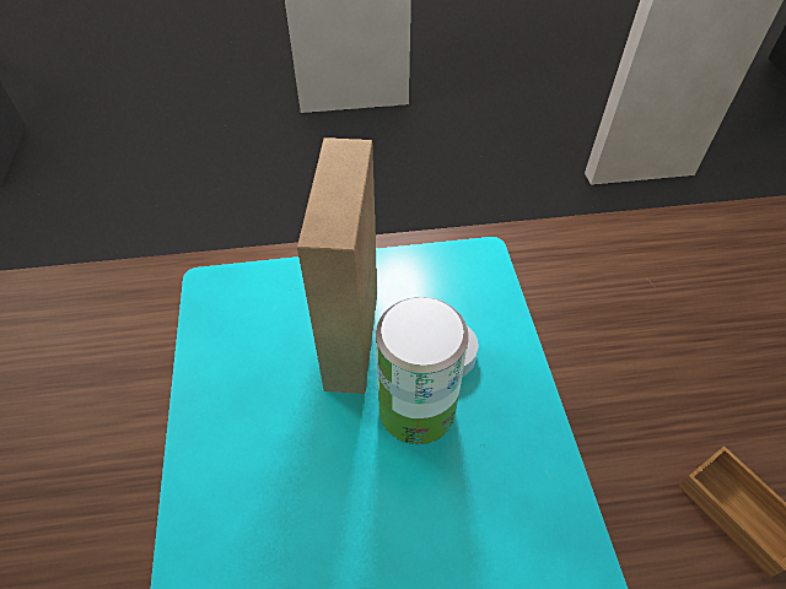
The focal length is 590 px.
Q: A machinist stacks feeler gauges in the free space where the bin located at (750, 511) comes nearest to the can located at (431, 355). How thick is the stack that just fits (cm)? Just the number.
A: 18.4
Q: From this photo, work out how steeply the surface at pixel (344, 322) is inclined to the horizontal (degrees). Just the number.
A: 90
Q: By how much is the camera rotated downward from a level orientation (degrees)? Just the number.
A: 51
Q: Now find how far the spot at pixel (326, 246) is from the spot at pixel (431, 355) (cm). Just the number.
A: 10.4
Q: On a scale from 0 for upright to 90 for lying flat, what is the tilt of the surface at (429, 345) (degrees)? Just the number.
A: 90
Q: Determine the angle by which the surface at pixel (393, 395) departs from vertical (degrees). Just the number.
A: 0
